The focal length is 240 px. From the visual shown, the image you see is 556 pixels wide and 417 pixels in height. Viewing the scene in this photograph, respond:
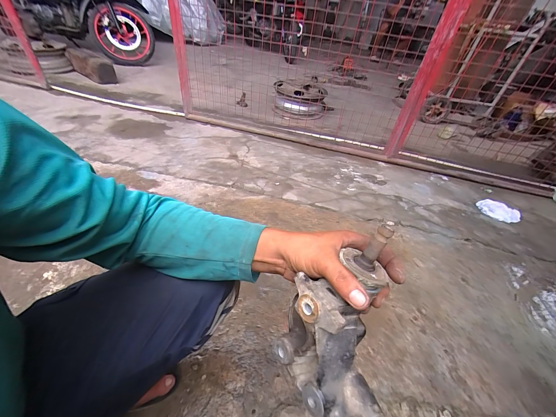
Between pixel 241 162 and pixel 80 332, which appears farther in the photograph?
pixel 241 162

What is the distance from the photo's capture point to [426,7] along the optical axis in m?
1.19

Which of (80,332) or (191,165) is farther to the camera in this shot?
(191,165)

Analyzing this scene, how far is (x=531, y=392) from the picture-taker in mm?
583

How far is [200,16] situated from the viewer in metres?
1.89

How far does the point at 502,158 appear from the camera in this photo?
1335mm

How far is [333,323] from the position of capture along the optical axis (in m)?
0.23

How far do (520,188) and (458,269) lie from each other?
900 millimetres

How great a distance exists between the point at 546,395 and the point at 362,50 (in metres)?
1.55

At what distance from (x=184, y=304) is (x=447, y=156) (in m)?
1.67

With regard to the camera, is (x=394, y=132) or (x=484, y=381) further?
(x=394, y=132)

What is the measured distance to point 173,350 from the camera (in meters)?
0.32

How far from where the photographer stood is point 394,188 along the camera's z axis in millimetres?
1221

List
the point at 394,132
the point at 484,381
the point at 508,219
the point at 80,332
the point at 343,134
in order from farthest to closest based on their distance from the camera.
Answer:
the point at 343,134
the point at 394,132
the point at 508,219
the point at 484,381
the point at 80,332

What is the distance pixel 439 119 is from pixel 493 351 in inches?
79.59

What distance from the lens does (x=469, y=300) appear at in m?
0.76

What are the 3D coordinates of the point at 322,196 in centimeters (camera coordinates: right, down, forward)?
(20.4, -5.5, 109.9)

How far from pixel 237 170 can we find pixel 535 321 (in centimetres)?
119.9

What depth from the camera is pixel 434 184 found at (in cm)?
131.1

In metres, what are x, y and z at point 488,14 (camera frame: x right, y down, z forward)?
(1.441, -1.329, 1.637)

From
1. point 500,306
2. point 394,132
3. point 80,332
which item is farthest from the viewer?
point 394,132

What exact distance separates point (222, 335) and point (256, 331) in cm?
8.6

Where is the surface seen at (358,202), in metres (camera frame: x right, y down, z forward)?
(0.367, -0.029, 1.089)
